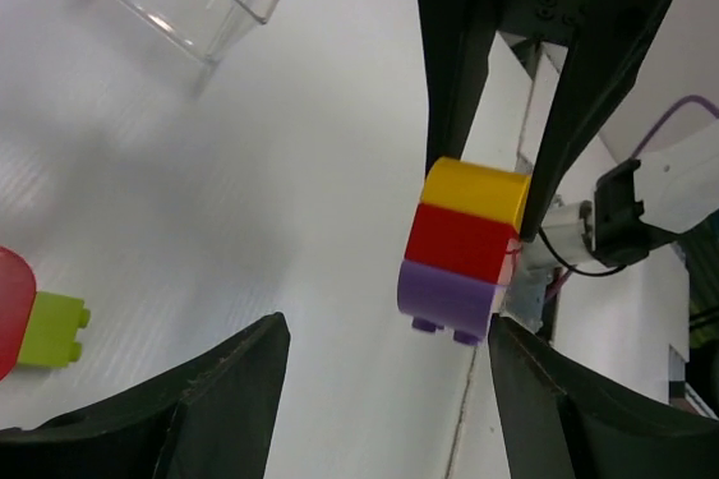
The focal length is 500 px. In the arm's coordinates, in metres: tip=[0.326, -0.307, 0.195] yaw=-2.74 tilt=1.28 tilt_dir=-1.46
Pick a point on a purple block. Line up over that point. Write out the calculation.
Purple block: pixel (438, 296)
Spot straight below the gripper: (170, 370)
Gap right in the image ≈ 0.021 m
Gap up in the image ≈ 0.012 m
Image right, in the arm's axes = (cos(yaw), sin(yaw)) = (cos(-2.74), sin(-2.74)) = (-0.920, -0.391)
Image up, in the arm's axes = (-sin(yaw), cos(yaw)) = (0.391, -0.920)
Move = gap right × image right + gap up × image up = 0.021 × (-0.920, -0.391) + 0.012 × (0.391, -0.920) = (-0.015, -0.019) m
Goal = tip + move = (0.326, -0.307) + (-0.015, -0.019) = (0.311, -0.326) m
Length of the move = √((-0.015)² + (-0.019)²) = 0.024 m
Already lined up (within 0.02 m)? 0.024 ≥ 0.02, so no
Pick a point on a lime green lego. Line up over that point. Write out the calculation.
Lime green lego: pixel (50, 346)
Spot straight below the gripper: (170, 370)
Gap right in the image ≈ -0.062 m
Gap up in the image ≈ 0.005 m
Image right, in the arm's axes = (cos(yaw), sin(yaw)) = (cos(-2.74), sin(-2.74)) = (-0.920, -0.391)
Image up, in the arm's axes = (-sin(yaw), cos(yaw)) = (0.391, -0.920)
Move = gap right × image right + gap up × image up = -0.062 × (-0.920, -0.391) + 0.005 × (0.391, -0.920) = (0.059, 0.020) m
Goal = tip + move = (0.326, -0.307) + (0.059, 0.020) = (0.385, -0.287) m
Length of the move = √(0.059² + 0.020²) = 0.062 m
Already lined up (within 0.02 m)? 0.062 ≥ 0.02, so no
